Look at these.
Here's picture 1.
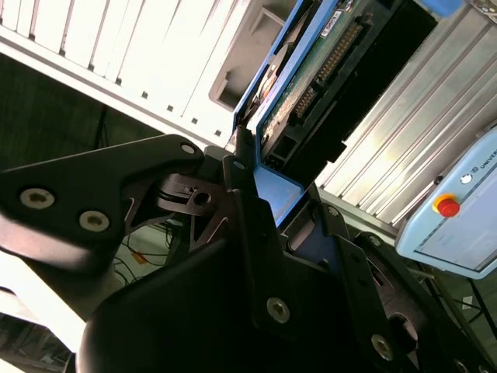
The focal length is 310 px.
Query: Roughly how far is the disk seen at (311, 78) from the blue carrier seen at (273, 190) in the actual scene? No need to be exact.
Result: I'd say 50 millimeters.
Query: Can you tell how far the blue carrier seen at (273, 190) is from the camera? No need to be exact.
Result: 138 millimeters.
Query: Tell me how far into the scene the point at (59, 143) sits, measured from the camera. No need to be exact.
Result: About 1364 millimeters from the camera.
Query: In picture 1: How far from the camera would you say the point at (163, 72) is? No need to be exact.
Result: Looks like 429 millimeters.
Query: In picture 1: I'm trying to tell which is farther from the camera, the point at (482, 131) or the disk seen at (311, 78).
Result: The point at (482, 131) lies farther out.
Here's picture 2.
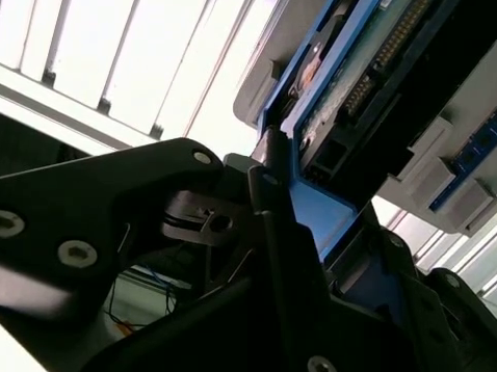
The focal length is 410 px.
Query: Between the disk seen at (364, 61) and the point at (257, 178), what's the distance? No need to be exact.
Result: About 50 millimeters.
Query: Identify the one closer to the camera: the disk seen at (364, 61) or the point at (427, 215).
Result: Going with the disk seen at (364, 61).
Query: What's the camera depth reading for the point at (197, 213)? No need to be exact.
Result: Somewhere near 112 millimeters.
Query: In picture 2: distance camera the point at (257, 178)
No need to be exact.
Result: Looks like 117 millimeters.
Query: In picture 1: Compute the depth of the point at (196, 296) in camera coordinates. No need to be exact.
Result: Close to 70 millimeters.
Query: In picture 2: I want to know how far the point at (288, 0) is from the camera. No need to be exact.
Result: The camera is 255 millimeters from the point at (288, 0).
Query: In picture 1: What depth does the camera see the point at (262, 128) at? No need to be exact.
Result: Close to 157 millimeters.
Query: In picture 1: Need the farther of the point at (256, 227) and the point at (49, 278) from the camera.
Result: That's the point at (256, 227).
